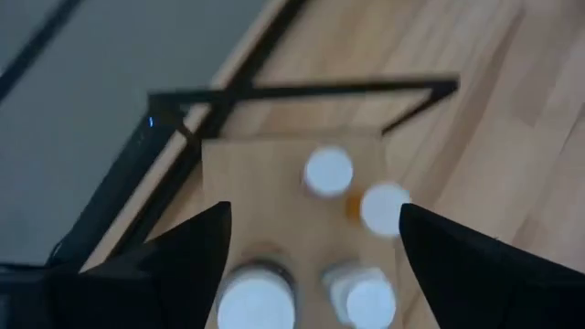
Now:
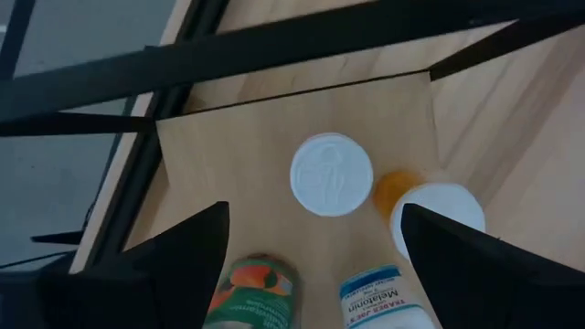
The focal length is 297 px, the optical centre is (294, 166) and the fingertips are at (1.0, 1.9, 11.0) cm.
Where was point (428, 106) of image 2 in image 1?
[380, 152]
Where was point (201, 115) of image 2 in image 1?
[235, 143]
